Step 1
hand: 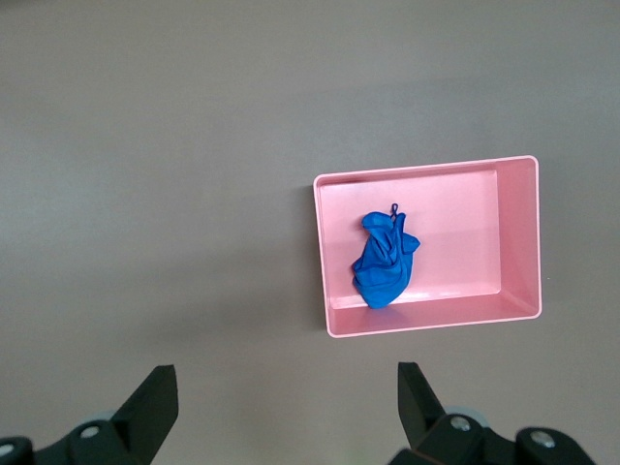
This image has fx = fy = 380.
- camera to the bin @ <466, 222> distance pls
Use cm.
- around 64 cm
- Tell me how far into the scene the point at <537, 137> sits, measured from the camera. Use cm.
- around 62 cm
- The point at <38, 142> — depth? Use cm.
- around 62 cm
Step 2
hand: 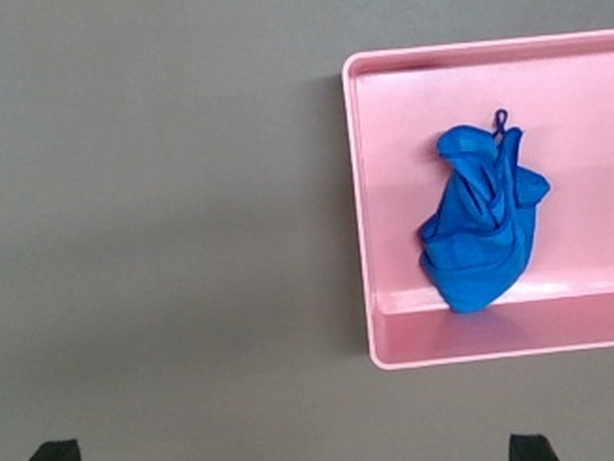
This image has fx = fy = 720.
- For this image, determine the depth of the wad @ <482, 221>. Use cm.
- around 59 cm
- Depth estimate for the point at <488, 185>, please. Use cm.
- around 59 cm
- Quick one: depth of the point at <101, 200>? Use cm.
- around 65 cm
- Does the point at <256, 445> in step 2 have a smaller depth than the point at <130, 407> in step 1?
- no
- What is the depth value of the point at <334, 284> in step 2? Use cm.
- around 65 cm
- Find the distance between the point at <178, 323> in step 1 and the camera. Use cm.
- around 66 cm
